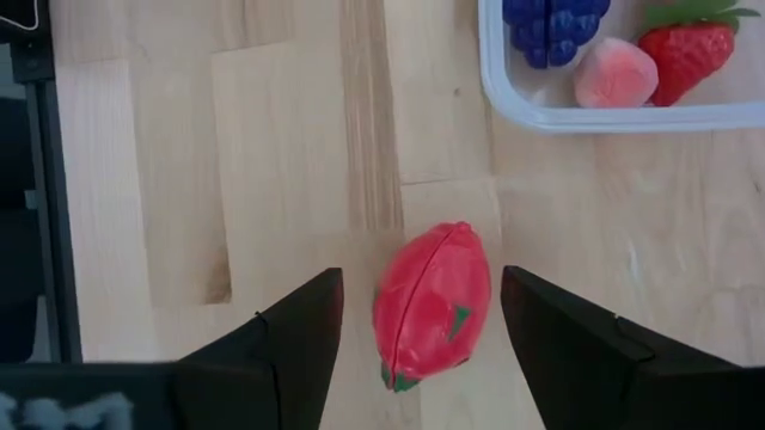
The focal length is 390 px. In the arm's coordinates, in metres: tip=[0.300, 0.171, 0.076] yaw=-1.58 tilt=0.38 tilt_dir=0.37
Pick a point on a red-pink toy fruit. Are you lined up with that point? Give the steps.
Red-pink toy fruit: pixel (433, 303)
Spot straight below the gripper: (426, 264)
Offset right in the image ≈ 0.003 m
Offset up in the image ≈ -0.014 m
Image right, in the arm's axes = (cos(yaw), sin(yaw)) = (cos(-1.58), sin(-1.58)) = (-0.009, -1.000)
Image up, in the arm's axes = (-sin(yaw), cos(yaw)) = (1.000, -0.009)
Move = offset right × image right + offset up × image up = 0.003 × (-0.009, -1.000) + (-0.014) × (1.000, -0.009) = (-0.014, -0.003) m
Goal = tip + move = (0.300, 0.171) + (-0.014, -0.003) = (0.286, 0.168) m
Length of the move = √((-0.014)² + (-0.003)²) = 0.014 m
Lined up (within 0.02 m)? 0.014 < 0.02, so yes
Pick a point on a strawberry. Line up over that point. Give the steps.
Strawberry: pixel (685, 50)
Spot straight below the gripper: (426, 264)
Offset right in the image ≈ 0.102 m
Offset up in the image ≈ 0.086 m
Image right, in the arm's axes = (cos(yaw), sin(yaw)) = (cos(-1.58), sin(-1.58)) = (-0.009, -1.000)
Image up, in the arm's axes = (-sin(yaw), cos(yaw)) = (1.000, -0.009)
Move = offset right × image right + offset up × image up = 0.102 × (-0.009, -1.000) + 0.086 × (1.000, -0.009) = (0.085, -0.103) m
Goal = tip + move = (0.300, 0.171) + (0.085, -0.103) = (0.385, 0.068) m
Length of the move = √(0.085² + (-0.103)²) = 0.134 m
Lined up before the move (within 0.02 m)? 0.134 ≥ 0.02, so no
